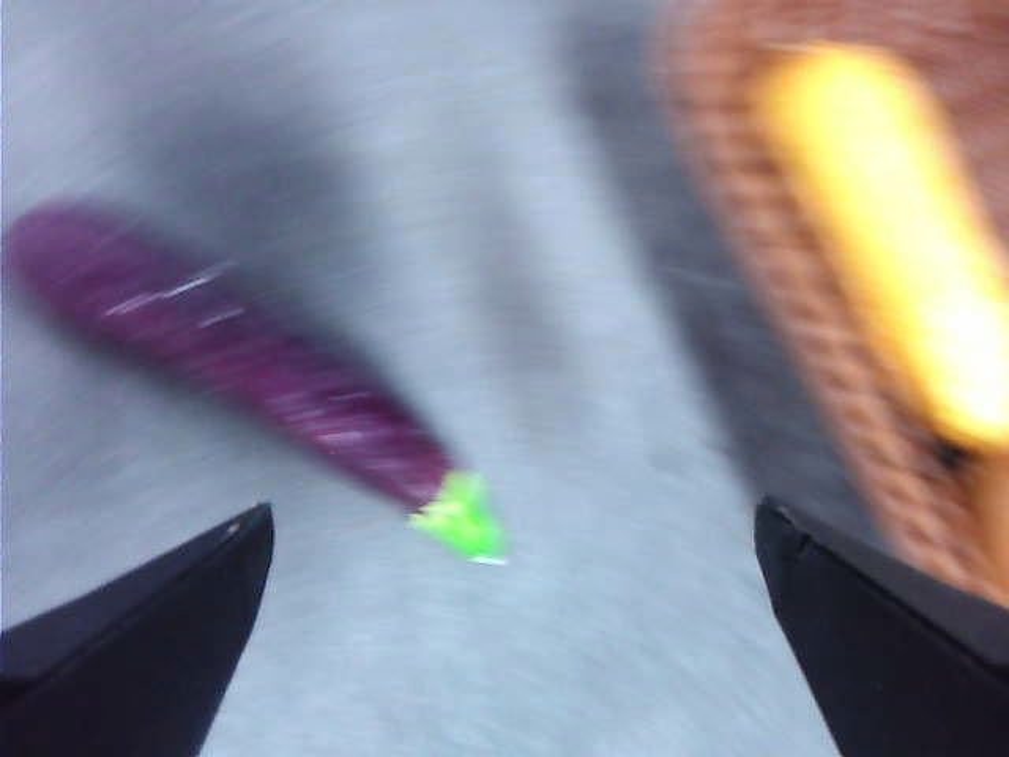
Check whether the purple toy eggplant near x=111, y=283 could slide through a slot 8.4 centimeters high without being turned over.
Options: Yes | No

Yes

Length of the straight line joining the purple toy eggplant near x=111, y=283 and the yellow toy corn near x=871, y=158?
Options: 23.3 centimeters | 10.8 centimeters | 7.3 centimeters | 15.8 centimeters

23.3 centimeters

